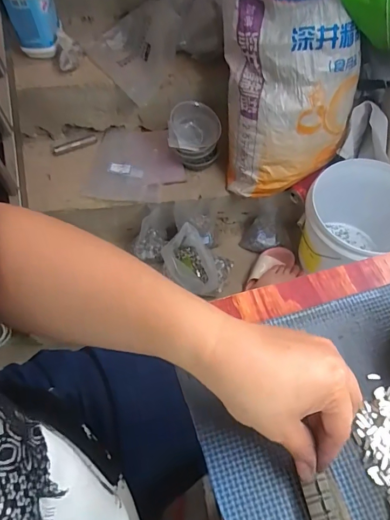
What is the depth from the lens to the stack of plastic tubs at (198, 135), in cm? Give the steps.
Edge pixels: (194, 101), (194, 170)
Real size across the view ≈ 17.3 cm
Apparent size = 170 - 101 = 69 px
Focal length ≈ 390 px
Depth = focal length · real size / apparent size = 390 · 17.3 / 69 = 97.8 cm
